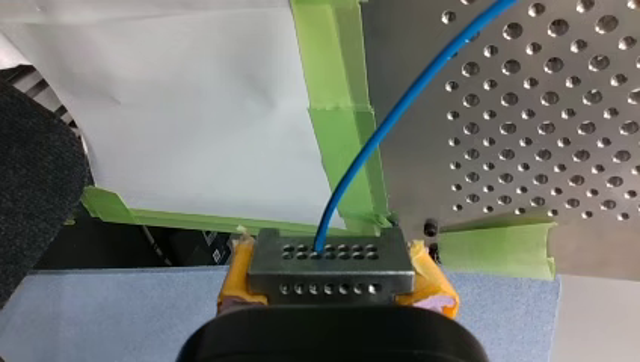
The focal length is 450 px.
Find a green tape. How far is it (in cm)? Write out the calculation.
Position in the image: (498, 251)
Endpoints: (440, 251), (547, 251)
Size in pixels = 547 - 440 = 107 px
Real size: about 7.5 cm
Distance from the camera = focal length * real size / size in pixels = 450 * 7.5 / 107 = 31.5 cm
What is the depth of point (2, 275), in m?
0.357
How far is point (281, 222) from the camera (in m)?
0.409
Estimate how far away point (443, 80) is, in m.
0.254
